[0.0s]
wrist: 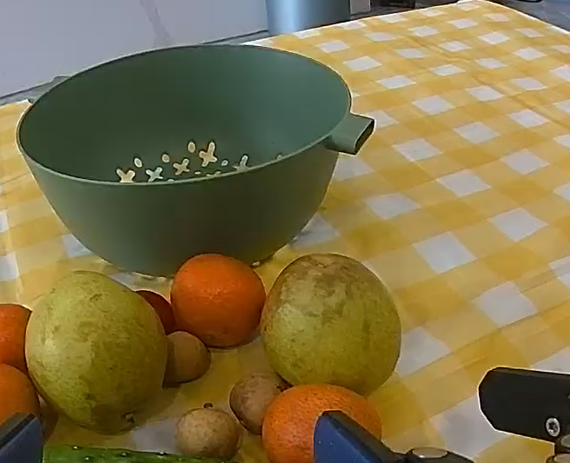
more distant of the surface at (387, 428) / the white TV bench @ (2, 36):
the white TV bench @ (2, 36)
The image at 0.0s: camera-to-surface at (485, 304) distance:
0.342 meters
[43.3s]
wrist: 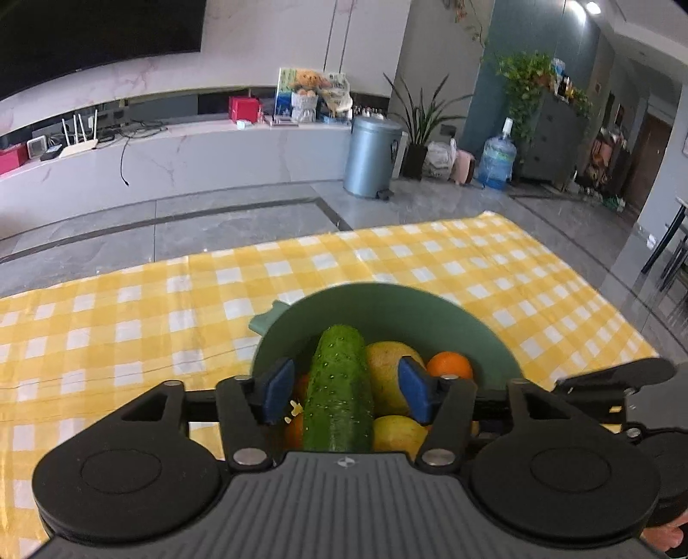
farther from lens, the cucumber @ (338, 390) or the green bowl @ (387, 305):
the green bowl
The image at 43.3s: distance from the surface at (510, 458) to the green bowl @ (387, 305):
0.220 meters
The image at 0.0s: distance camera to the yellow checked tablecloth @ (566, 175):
0.448 meters
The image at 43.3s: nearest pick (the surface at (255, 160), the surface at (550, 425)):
the surface at (550, 425)
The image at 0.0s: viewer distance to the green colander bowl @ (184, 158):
0.473 meters
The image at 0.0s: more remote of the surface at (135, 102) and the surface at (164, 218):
the surface at (135, 102)
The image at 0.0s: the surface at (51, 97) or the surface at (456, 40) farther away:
the surface at (456, 40)
